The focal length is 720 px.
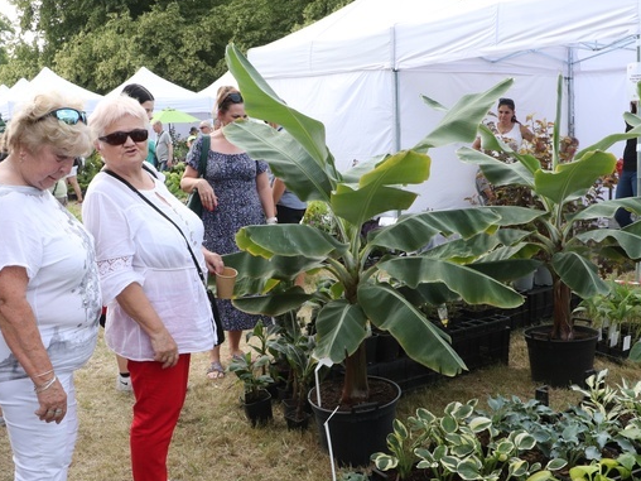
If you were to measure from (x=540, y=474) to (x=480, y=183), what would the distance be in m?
6.18

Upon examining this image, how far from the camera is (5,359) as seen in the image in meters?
2.39

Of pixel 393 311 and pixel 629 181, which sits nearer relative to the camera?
pixel 393 311

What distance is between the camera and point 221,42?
89.9 feet

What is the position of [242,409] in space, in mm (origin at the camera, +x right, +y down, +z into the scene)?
(-498, 1087, 4586)

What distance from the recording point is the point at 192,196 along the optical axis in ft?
16.2

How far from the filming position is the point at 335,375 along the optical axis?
4445mm

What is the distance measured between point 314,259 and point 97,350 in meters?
3.33

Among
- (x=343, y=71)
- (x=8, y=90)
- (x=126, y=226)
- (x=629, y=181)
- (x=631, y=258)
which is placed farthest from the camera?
(x=8, y=90)

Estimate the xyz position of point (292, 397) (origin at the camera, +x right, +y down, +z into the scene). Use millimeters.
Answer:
(-174, 964, 4394)

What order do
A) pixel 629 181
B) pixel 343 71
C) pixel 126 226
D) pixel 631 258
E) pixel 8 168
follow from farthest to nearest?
pixel 343 71 > pixel 629 181 > pixel 631 258 > pixel 126 226 > pixel 8 168

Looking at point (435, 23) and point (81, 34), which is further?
point (81, 34)

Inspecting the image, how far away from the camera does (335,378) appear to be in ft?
14.5

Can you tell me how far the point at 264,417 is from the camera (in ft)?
14.4

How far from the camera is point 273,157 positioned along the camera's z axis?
140 inches

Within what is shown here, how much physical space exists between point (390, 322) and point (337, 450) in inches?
35.8

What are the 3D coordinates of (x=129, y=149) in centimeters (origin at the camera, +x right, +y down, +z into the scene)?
(-77, -36, 289)

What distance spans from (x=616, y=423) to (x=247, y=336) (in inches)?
96.9

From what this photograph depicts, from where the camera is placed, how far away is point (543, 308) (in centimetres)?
621

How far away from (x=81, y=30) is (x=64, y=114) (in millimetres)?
28486

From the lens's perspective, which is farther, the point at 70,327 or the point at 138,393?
the point at 138,393

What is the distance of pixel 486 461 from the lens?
2954mm

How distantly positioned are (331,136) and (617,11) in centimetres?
516
